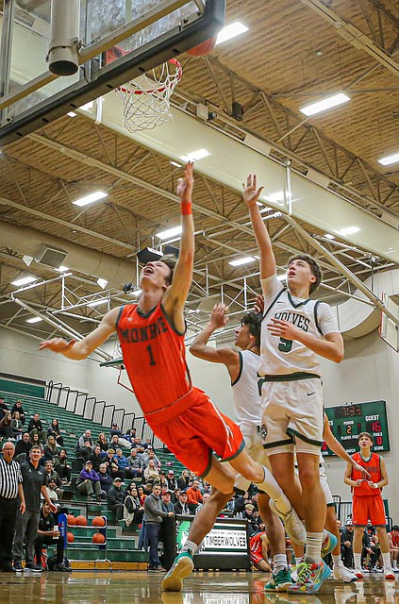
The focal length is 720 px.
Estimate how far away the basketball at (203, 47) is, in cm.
594.5
